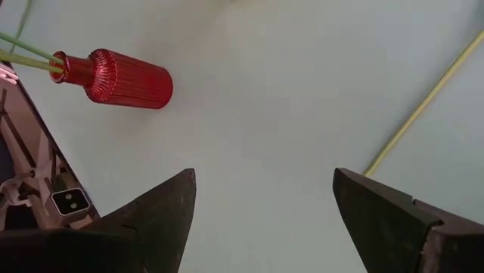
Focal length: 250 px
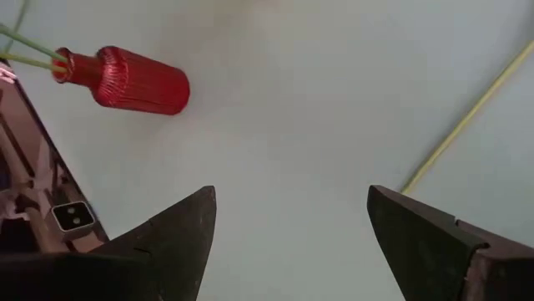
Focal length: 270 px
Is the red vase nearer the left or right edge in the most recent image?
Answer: left
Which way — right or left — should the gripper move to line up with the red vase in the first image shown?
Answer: left
